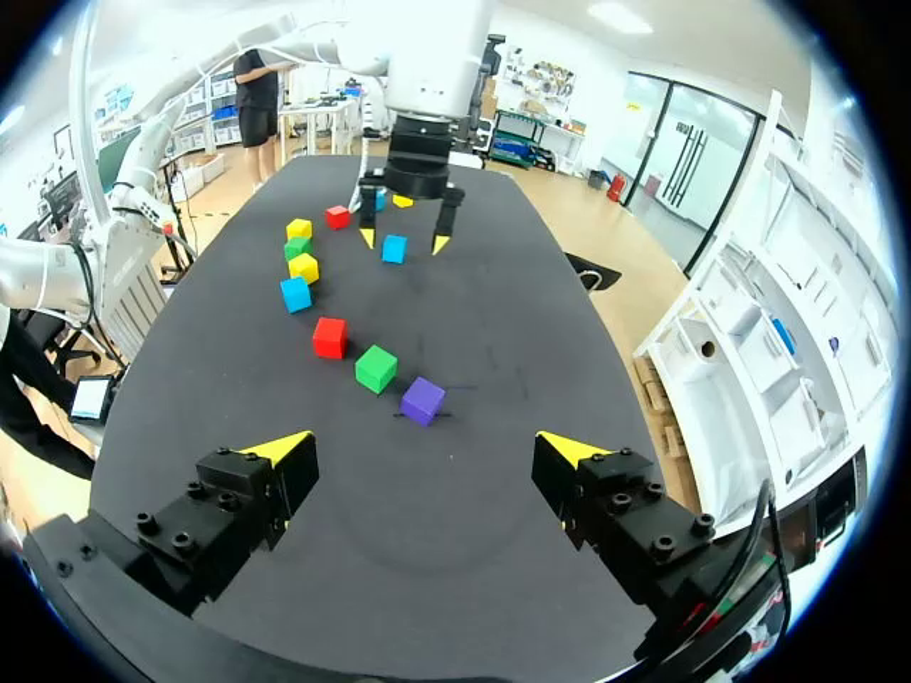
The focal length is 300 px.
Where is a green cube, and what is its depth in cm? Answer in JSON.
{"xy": [375, 369], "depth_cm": 27.7}
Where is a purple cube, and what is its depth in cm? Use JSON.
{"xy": [422, 401], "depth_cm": 26.3}
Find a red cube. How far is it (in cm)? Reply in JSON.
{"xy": [330, 337], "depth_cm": 29.3}
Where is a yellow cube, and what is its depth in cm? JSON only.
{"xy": [302, 266], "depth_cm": 36.1}
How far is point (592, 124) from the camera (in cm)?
325.2
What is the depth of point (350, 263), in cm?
42.1
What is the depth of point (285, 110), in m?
1.610
